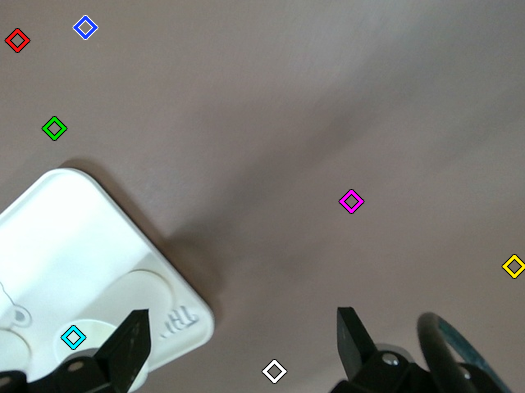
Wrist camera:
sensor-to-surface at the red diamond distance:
252 mm
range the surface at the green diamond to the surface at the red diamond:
72 mm
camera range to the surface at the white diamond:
347 mm
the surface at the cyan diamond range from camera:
243 mm
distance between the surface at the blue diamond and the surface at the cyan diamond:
240 mm
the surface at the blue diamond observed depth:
244 mm
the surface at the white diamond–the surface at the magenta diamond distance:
214 mm
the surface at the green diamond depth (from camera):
275 mm
